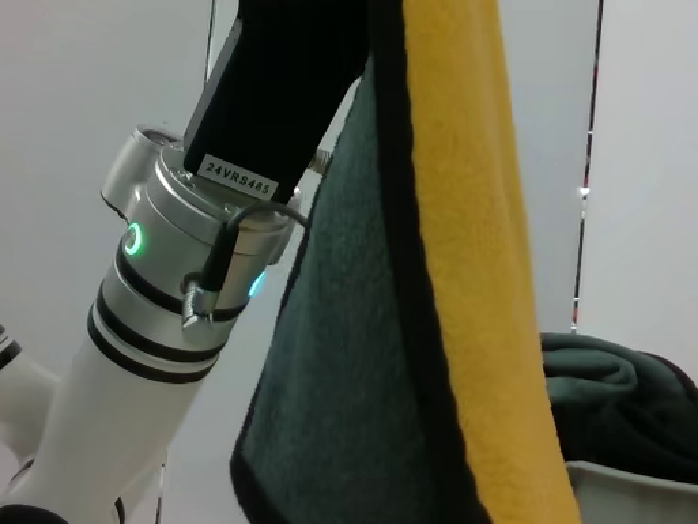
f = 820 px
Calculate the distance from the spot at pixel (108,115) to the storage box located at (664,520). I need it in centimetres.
About 59 centimetres.
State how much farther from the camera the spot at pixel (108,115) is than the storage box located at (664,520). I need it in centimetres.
About 39 centimetres.
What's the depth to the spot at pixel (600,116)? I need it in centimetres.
About 85 centimetres.
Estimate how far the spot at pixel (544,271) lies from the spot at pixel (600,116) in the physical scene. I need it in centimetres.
About 17 centimetres.
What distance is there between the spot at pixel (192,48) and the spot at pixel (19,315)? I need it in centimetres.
About 29 centimetres.
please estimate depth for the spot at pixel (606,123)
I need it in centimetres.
About 84 centimetres.
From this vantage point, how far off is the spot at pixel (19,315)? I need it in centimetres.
About 72 centimetres.
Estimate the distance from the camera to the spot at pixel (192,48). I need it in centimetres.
About 78 centimetres.
